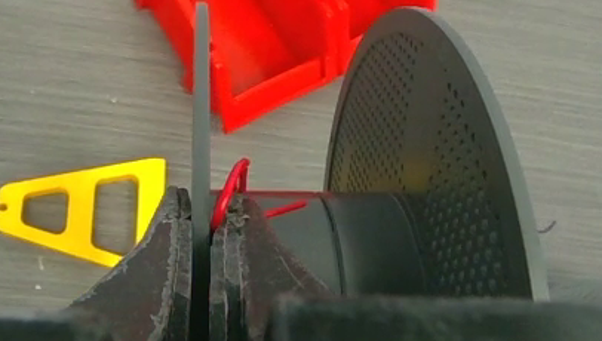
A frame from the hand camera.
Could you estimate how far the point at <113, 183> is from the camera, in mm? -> about 498 millimetres
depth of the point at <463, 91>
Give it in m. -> about 0.160 metres
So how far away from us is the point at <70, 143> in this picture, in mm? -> about 496 millimetres
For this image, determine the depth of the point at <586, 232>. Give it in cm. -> about 64.9 centimetres
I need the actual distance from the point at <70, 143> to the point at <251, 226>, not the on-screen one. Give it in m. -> about 0.419 metres
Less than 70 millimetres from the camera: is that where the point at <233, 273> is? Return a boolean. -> false
